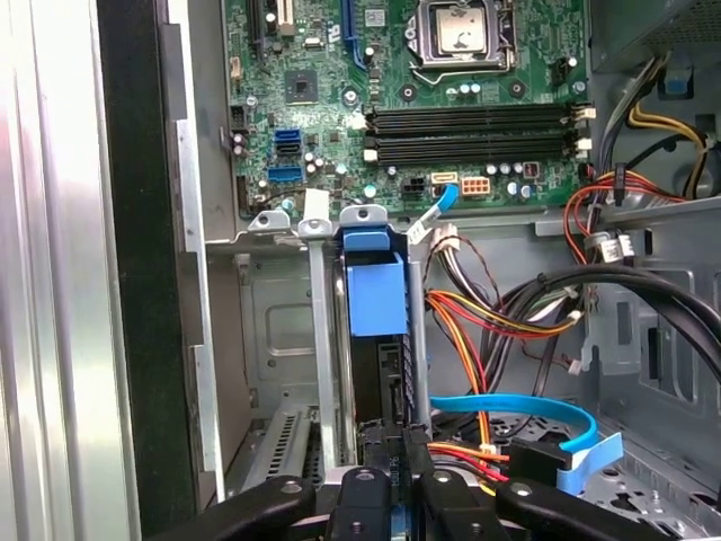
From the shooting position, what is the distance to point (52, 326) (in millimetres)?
317

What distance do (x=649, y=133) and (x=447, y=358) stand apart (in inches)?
8.66

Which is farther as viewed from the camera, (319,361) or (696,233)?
(696,233)

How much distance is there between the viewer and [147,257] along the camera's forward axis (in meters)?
0.15

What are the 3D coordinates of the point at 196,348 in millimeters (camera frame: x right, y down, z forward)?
(-57, 25, 153)

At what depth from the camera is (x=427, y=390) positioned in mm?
179

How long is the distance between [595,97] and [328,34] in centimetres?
19.6

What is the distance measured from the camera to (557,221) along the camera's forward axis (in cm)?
31.6

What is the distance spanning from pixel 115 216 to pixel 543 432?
283mm

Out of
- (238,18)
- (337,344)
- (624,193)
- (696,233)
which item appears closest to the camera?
(337,344)

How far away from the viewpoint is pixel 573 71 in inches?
12.16

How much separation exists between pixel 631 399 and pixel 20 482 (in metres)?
0.43

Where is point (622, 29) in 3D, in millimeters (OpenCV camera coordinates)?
(170, -159, 285)

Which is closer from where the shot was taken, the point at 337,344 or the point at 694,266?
the point at 337,344

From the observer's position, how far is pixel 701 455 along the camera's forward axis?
0.23m

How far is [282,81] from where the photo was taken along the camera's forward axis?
30.1cm

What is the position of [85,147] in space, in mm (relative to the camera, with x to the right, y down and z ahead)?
(-196, -92, 314)

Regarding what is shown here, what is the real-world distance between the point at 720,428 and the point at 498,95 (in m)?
0.23

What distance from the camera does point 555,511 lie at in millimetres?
93

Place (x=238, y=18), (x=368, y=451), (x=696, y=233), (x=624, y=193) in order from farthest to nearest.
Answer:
1. (x=238, y=18)
2. (x=624, y=193)
3. (x=696, y=233)
4. (x=368, y=451)

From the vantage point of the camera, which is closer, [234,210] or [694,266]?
[694,266]

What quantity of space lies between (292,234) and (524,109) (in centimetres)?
21.5

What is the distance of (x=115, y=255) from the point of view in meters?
0.15
